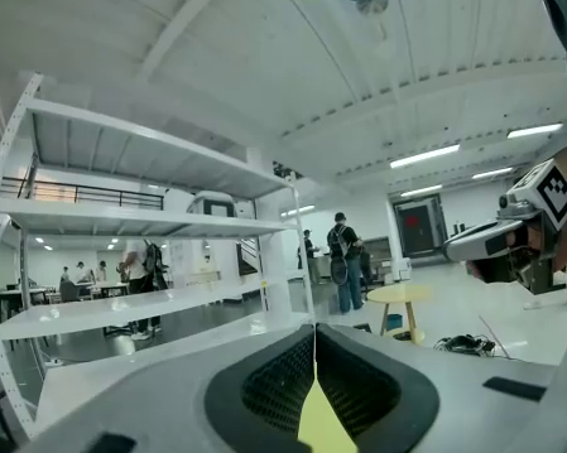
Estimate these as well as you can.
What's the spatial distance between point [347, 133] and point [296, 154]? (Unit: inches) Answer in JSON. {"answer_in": 35.8}
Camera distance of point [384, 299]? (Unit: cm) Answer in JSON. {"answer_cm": 138.1}
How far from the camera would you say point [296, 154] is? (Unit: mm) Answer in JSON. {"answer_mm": 3091}
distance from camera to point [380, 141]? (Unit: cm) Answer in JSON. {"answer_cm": 296.1}
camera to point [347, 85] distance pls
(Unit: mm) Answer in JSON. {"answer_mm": 1766}
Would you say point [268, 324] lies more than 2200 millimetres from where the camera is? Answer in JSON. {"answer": false}
